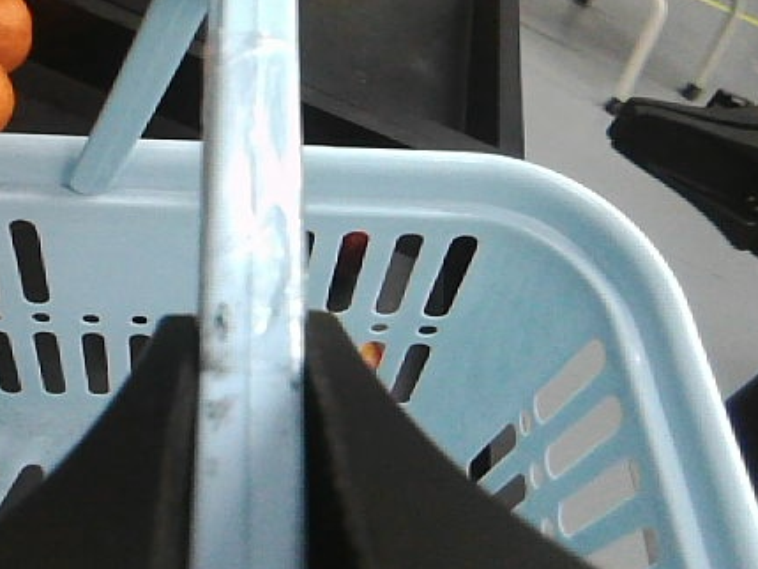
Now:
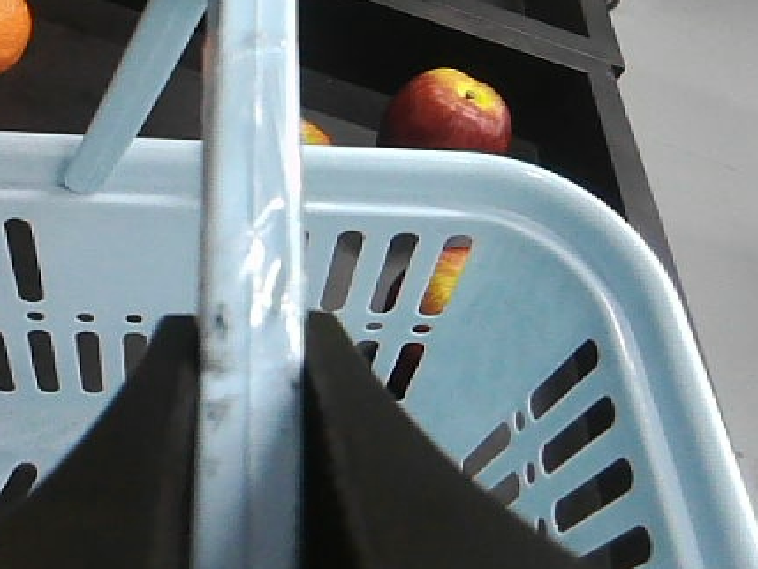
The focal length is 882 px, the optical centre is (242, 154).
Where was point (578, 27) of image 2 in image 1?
[495, 138]
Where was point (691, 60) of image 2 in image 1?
hidden
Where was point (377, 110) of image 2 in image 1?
hidden
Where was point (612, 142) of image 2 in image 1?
hidden
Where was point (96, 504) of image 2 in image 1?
on the gripper
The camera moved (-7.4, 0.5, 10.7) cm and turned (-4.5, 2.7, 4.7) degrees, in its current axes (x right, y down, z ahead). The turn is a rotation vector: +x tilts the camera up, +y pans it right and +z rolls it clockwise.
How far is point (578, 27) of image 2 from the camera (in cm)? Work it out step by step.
Same point in image 1: (495, 138)
Lens distortion: small
Without the rotation = (495, 138) rotated by (4.5, -2.7, -4.7) degrees = (447, 50)
Parallax in x = 447 - 578 = -131 px
Pixels from centre = 447 - 242 = 205 px
Depth = (focal length × move right - pixels from centre × move ahead) / parallax = (882 × (-7.4) - 205 × 10.7) / (-131) = (-6526.8 - 2193.5) / (-131) = -8720.3 / (-131) = 66.6 cm
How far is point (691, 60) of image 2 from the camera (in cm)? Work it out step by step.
Same point in image 1: hidden, so can't triangulate
Depth ≈ 231.2 cm
